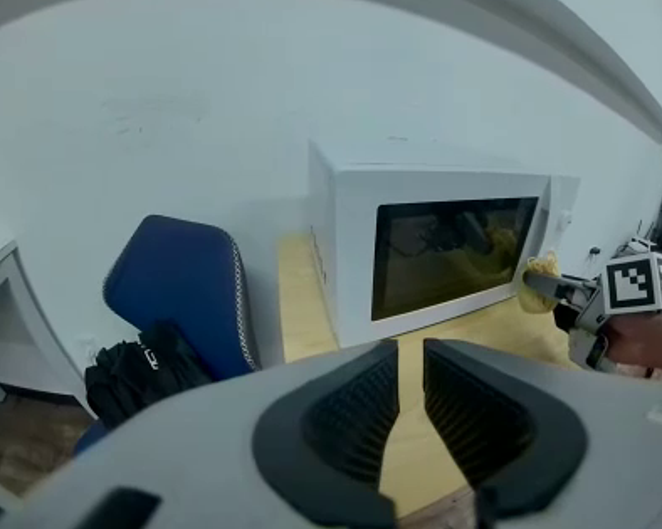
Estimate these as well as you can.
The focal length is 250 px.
Could you tell me how far apart the surface at x=493, y=277 and the microwave at x=434, y=257 really are (cm)? Use a full sentence. -> The 3D distance between the surface at x=493, y=277 and the microwave at x=434, y=257 comes to 14.4 centimetres.
Could you tell me how far apart the surface at x=395, y=440 and the surface at x=598, y=64 really are (cm)? Use a full sentence. -> The 3D distance between the surface at x=395, y=440 and the surface at x=598, y=64 comes to 149.3 centimetres.
Could you tell me how far apart the surface at x=437, y=116 and the surface at x=231, y=165 really are (cm)? Use a full sentence. -> The 3D distance between the surface at x=437, y=116 and the surface at x=231, y=165 comes to 55.3 centimetres.
Could you tell me how far apart the surface at x=387, y=111 and the surface at x=449, y=86 really are (cm)? Use a full sentence. -> The 3D distance between the surface at x=387, y=111 and the surface at x=449, y=86 comes to 20.5 centimetres.
Depth estimate for the microwave at x=434, y=257, please. Answer in cm. Use a full sentence. -> The microwave at x=434, y=257 has a depth from the camera of 30.6 centimetres.
So how far away from us is the surface at x=437, y=116 in this picture (cm)? Use a full sentence. -> The image puts the surface at x=437, y=116 at a depth of 57.7 centimetres.
What's the z-distance of the surface at x=231, y=165 from the camera (cm)? Use a full sentence. -> The camera is separated from the surface at x=231, y=165 by 57.2 centimetres.
Where along the depth axis is the surface at x=493, y=277, counting from the camera (cm)? Use a full sentence. -> The distance between the lens and the surface at x=493, y=277 is 35.9 centimetres.
